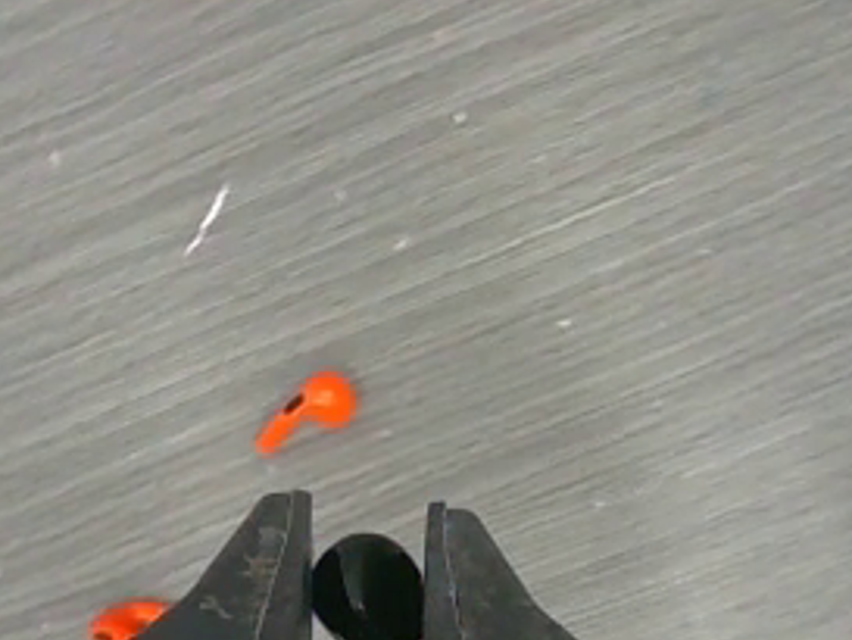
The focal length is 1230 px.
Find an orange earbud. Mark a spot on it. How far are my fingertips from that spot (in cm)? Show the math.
Where the fingertips would meet: pixel (357, 528), depth ≈ 14.9 cm
Orange earbud: pixel (329, 401), depth ≈ 35.4 cm
Ahead = object depth - fingertip depth = 35.4 - 14.9 = 20.5 cm
Right of the fingertips ≈ -1.1 cm
Down from the fingertips ≈ -1.4 cm
Straight-line distance = sqrt(ahead^2 + right^2 + down^2) = sqrt(20.5^2 + (-1.1)^2 + (-1.4)^2) = 20.6 cm
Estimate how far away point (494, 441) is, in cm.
35.6
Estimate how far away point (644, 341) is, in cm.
35.2
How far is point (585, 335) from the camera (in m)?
0.35
